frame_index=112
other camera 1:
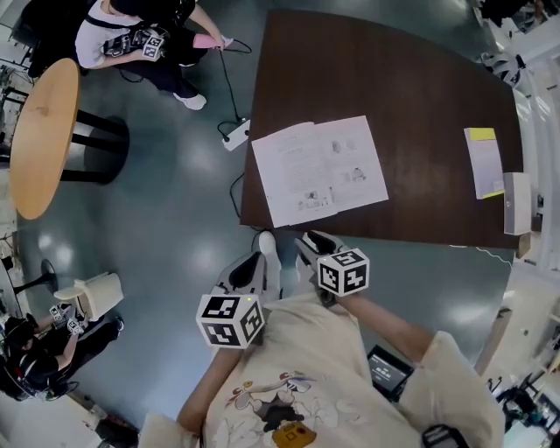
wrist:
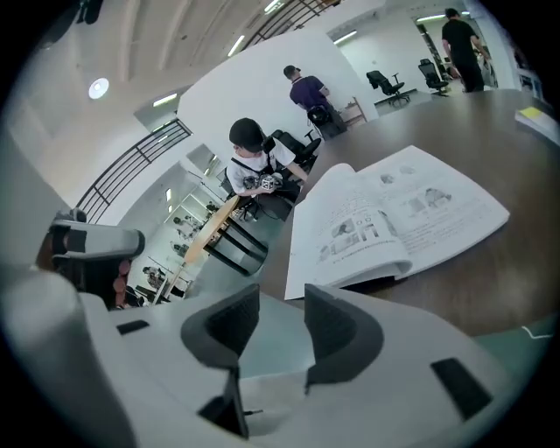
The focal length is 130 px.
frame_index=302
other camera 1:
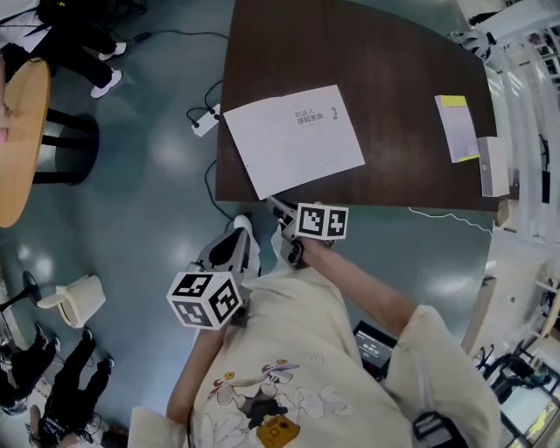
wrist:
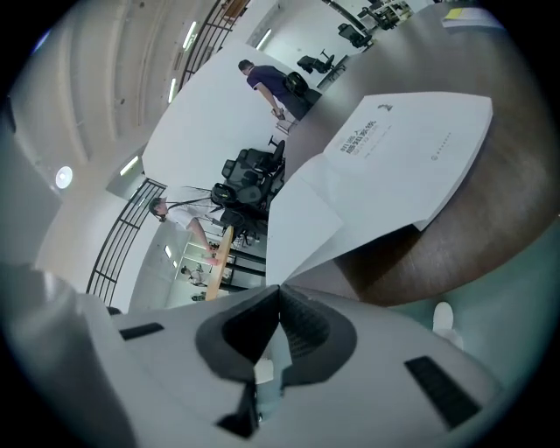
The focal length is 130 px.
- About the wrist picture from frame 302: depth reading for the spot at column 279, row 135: 231.3 cm
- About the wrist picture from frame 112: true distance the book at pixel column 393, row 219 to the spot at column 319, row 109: 183.6 cm
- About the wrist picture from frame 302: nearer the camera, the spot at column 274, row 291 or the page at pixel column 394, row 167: the spot at column 274, row 291
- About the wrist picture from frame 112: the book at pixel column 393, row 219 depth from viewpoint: 16.3 cm
